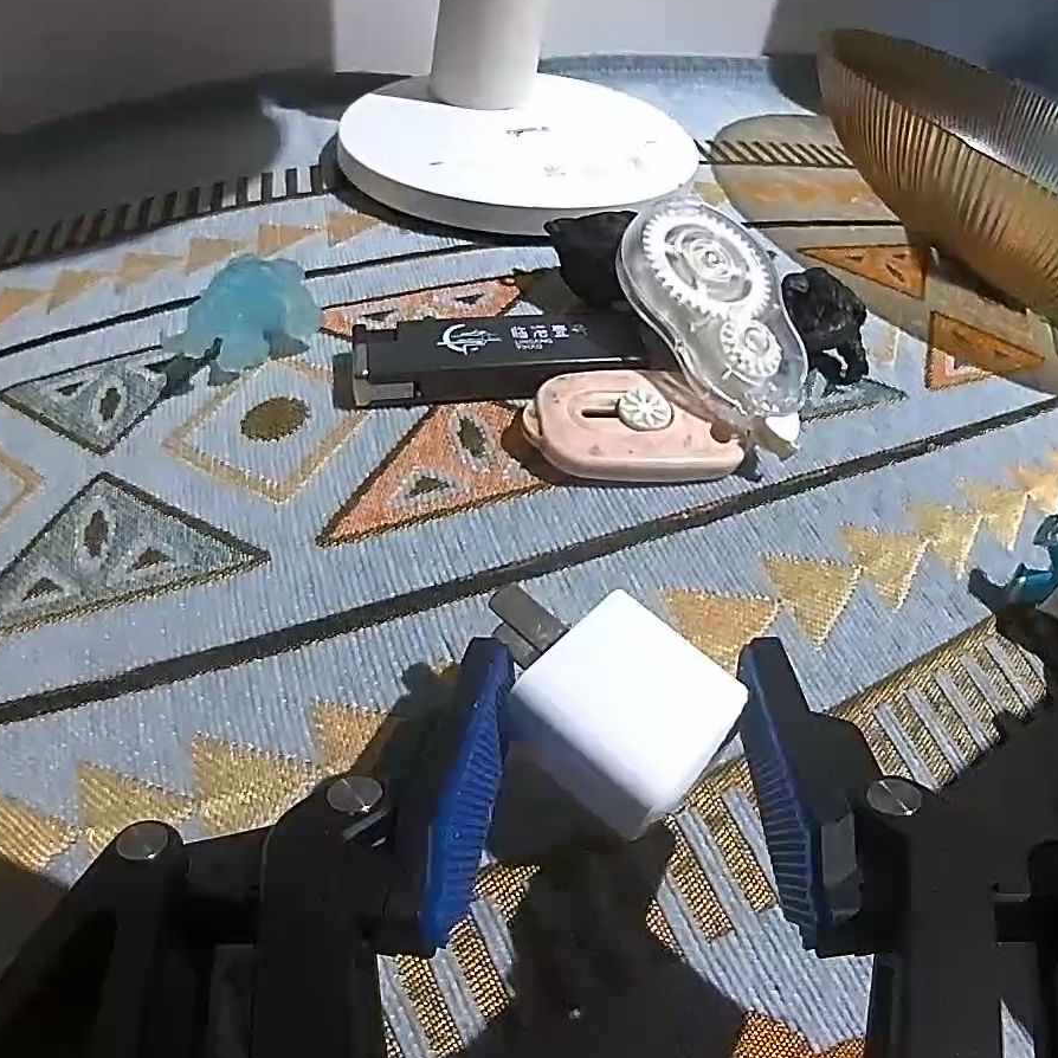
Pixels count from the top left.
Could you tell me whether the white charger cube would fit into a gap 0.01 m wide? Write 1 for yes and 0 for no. 0
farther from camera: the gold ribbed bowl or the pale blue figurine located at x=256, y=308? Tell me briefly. The gold ribbed bowl, it's more distant.
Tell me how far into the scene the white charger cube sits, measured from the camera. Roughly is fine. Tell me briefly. Around 0.10 m.
